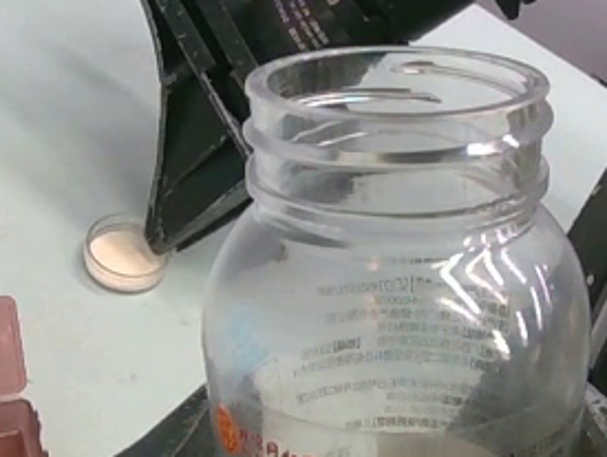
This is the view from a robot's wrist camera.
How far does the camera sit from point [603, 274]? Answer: 21.1 in
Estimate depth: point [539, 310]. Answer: 4.2 in
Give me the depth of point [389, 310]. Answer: 4.0 in
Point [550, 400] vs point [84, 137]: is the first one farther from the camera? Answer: no
